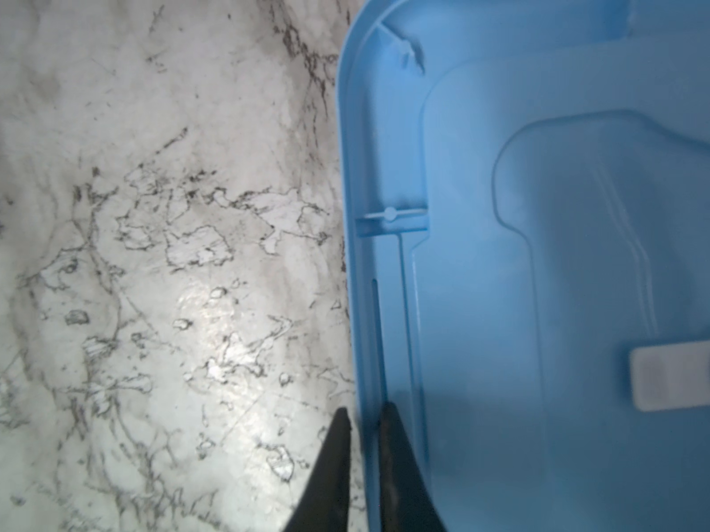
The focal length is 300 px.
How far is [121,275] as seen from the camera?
110 millimetres

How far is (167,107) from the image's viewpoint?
106 millimetres

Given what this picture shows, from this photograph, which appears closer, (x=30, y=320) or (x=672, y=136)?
(x=672, y=136)

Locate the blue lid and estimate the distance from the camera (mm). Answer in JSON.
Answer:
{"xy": [590, 231], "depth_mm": 93}

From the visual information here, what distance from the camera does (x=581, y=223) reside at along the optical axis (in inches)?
3.68

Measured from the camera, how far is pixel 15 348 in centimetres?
11.4

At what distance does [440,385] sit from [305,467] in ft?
0.183

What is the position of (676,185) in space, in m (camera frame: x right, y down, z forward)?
(0.100, -0.023, 0.091)

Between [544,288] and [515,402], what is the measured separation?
3.5 centimetres

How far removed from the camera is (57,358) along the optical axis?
11.3 centimetres

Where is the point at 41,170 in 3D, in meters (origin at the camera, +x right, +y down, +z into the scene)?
(-0.116, -0.033, 0.110)

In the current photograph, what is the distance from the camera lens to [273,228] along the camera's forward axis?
10.5 centimetres

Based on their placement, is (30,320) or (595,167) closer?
(595,167)

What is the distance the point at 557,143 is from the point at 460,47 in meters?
0.043

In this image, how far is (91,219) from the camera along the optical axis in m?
0.109

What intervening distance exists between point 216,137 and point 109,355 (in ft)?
0.277

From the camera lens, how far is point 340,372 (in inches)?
4.18
